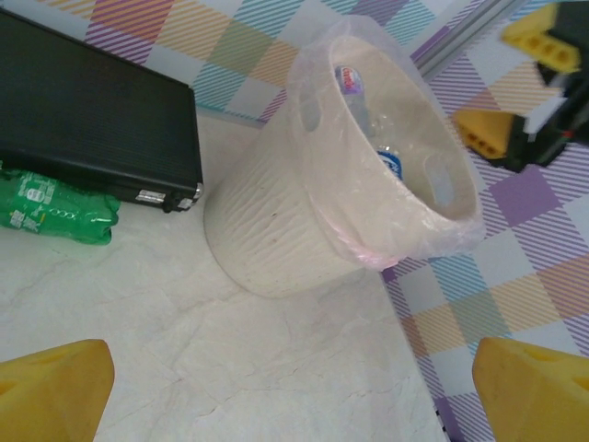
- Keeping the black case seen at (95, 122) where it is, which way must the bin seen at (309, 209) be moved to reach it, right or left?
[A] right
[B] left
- B
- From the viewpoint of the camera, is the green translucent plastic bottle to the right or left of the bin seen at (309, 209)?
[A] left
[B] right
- A
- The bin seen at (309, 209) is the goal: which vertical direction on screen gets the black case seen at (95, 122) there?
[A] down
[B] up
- A
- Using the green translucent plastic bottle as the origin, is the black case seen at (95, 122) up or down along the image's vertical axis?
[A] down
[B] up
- B
